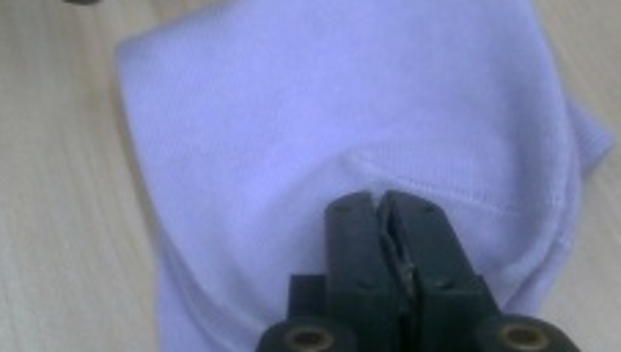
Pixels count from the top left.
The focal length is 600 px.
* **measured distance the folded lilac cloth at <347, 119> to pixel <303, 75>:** 0.012 m.
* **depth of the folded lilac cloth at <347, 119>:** 0.111 m.
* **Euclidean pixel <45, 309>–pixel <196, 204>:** 0.048 m.
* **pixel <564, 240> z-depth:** 0.100 m.
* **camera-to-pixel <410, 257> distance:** 0.076 m.
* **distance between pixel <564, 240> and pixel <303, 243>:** 0.044 m.
